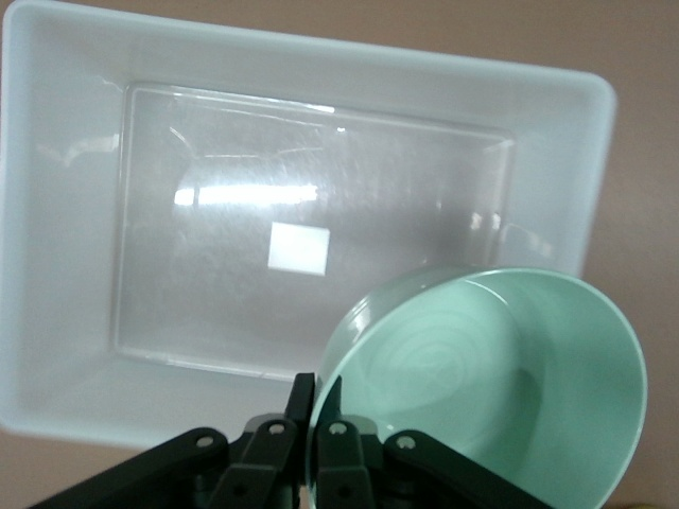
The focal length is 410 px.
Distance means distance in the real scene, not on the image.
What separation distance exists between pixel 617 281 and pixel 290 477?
0.32 meters

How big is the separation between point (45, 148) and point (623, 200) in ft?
1.32

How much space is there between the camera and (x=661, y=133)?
312 mm

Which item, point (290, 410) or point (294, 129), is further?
point (294, 129)

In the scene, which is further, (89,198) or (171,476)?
(89,198)

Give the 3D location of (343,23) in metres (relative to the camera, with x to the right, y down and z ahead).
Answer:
(0.000, -0.175, 0.303)

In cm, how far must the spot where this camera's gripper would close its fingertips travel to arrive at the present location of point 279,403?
15.1

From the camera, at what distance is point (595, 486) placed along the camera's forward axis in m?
0.14

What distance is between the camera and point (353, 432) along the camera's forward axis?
11.8 centimetres

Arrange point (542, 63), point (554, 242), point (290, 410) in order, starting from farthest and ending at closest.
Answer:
point (542, 63), point (554, 242), point (290, 410)

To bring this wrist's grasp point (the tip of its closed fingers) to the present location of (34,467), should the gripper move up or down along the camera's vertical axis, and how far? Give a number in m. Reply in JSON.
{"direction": "down", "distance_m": 0.113}

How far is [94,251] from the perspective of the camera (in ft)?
0.98

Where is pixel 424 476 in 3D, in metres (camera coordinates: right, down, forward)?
(0.020, 0.053, 0.099)

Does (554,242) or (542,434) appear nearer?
(542,434)

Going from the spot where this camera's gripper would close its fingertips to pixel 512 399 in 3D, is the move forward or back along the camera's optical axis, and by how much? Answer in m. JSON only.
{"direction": "forward", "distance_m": 0.022}

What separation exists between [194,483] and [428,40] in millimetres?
314

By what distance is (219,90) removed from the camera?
305mm

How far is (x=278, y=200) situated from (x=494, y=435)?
21.7cm

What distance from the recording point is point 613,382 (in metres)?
0.15

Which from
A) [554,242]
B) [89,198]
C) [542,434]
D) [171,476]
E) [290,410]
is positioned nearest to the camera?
[171,476]

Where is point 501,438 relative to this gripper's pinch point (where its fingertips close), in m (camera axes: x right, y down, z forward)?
(0.082, 0.019, 0.019)

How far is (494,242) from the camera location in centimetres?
31.9

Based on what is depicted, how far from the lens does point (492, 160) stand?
314mm

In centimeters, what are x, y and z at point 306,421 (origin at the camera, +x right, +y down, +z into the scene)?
(-1.2, 5.1, 13.0)

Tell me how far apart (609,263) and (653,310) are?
5.4 cm

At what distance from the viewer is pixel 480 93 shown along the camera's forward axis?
0.793 feet

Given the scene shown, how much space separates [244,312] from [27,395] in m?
0.15
